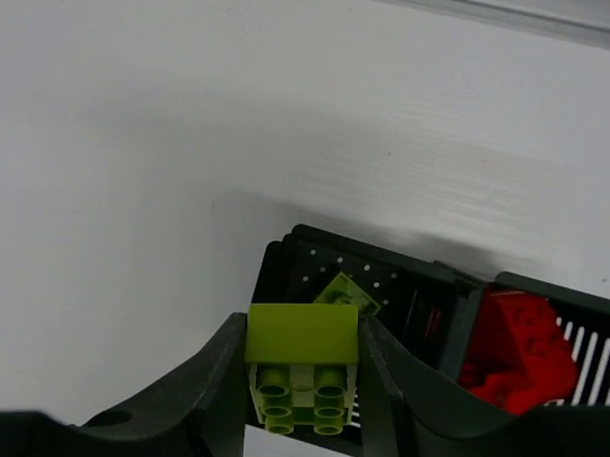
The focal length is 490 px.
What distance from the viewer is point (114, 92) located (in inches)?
12.05

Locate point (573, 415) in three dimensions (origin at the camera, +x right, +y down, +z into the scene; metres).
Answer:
(0.019, 0.013, 0.033)

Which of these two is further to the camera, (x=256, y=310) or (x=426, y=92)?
(x=426, y=92)

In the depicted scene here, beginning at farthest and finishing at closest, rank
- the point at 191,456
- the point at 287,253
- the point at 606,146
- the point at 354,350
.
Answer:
the point at 606,146
the point at 287,253
the point at 354,350
the point at 191,456

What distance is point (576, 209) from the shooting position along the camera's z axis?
0.291m

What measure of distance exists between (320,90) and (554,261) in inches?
6.99

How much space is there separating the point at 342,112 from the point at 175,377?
234 millimetres

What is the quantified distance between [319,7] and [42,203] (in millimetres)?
212

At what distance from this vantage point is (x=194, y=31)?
30.3 cm

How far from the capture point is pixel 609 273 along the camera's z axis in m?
0.291

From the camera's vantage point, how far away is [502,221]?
294 mm

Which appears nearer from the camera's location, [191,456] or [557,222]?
[191,456]

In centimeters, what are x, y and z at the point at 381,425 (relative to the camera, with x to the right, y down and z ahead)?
(1.5, 3.9, 9.3)

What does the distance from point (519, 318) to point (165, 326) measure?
0.209 metres

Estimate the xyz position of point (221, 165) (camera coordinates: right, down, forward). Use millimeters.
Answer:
(-51, -39, 303)

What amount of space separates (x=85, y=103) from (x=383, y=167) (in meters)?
0.190

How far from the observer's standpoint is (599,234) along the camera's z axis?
0.291 meters

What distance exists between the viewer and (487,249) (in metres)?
0.295

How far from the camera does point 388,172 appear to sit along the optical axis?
0.298 metres

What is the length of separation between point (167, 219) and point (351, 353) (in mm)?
208

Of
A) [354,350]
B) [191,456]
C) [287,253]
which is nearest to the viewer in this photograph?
[191,456]

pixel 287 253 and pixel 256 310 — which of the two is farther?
pixel 287 253

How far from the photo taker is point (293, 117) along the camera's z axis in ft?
0.985
